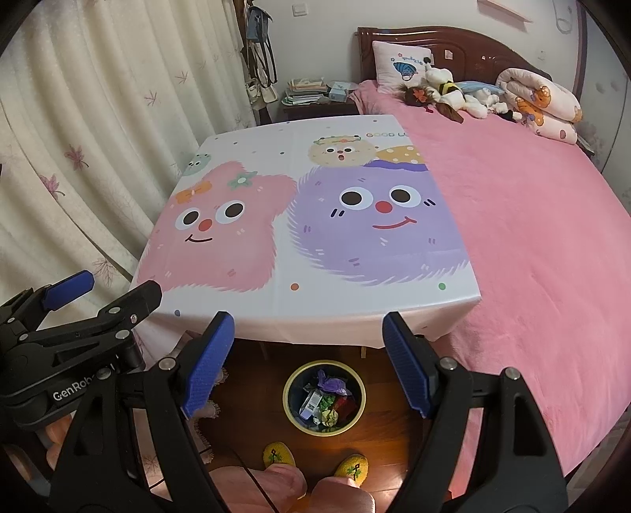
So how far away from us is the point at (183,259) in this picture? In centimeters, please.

around 41.2 cm

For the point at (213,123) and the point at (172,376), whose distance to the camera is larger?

the point at (213,123)

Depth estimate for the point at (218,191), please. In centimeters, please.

around 52.5 cm

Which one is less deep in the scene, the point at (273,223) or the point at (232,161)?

the point at (273,223)

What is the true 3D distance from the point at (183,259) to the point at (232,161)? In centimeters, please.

around 32.0 cm

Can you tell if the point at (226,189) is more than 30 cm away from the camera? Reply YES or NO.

YES

